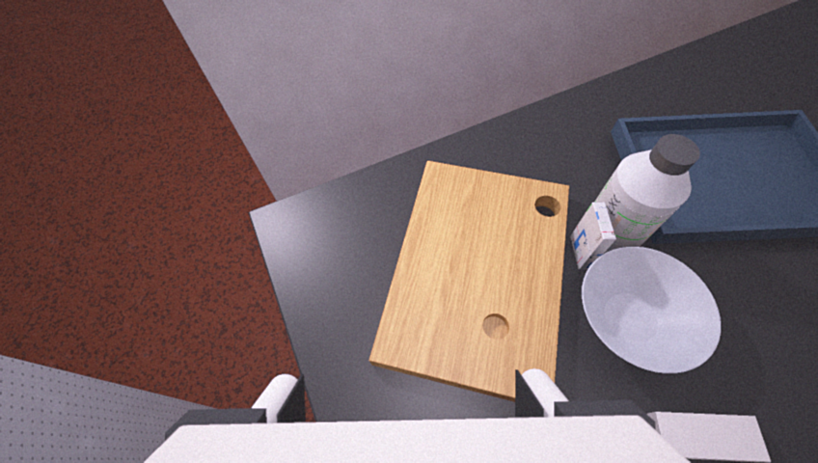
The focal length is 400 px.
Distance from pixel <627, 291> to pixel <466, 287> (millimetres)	151
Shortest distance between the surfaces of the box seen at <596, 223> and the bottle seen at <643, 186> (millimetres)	5
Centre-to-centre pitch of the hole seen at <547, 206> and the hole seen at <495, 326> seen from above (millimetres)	137
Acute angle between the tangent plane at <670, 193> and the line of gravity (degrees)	33
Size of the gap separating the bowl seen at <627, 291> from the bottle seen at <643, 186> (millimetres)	9
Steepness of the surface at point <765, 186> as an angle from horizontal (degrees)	0
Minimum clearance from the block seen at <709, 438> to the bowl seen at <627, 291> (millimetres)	32
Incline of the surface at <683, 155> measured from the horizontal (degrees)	0
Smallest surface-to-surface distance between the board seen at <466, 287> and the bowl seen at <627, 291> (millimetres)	20
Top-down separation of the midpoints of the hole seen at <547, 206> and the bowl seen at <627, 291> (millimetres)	125
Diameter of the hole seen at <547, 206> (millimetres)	26
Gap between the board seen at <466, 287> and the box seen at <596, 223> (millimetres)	10
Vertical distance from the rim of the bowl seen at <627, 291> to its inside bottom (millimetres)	35
